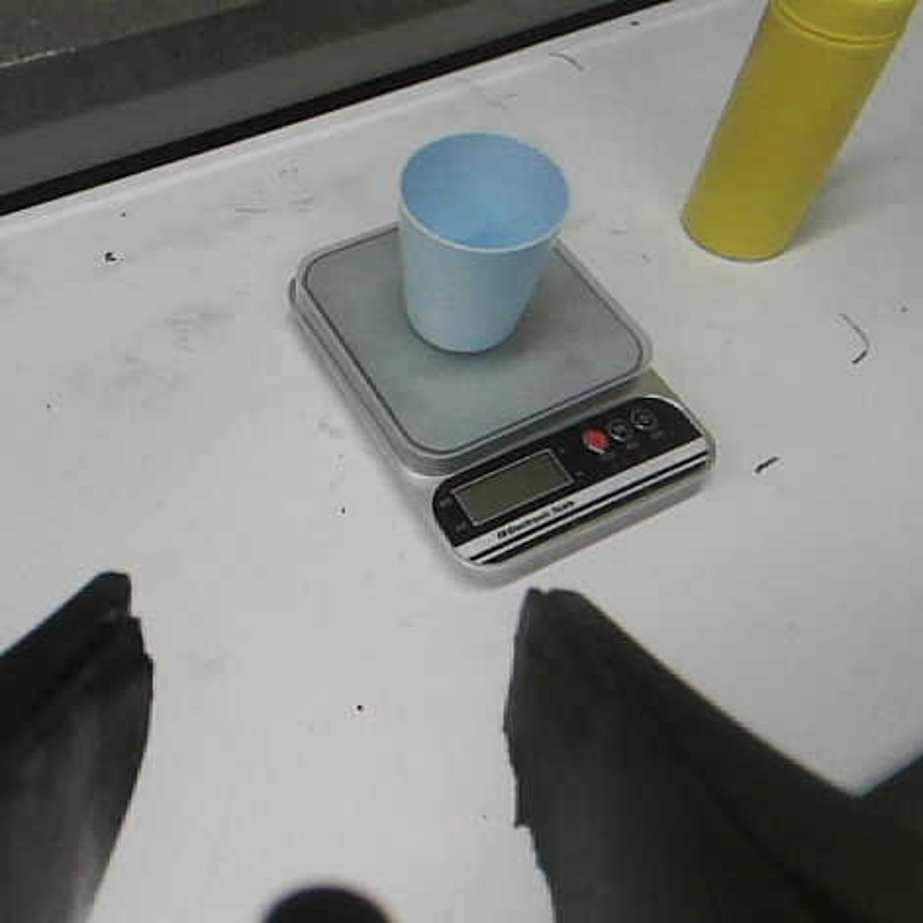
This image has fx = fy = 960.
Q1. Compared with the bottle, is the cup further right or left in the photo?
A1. left

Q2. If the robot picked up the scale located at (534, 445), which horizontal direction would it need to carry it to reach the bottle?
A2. right

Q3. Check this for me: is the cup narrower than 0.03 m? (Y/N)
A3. N

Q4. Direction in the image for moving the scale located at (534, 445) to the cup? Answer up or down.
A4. up

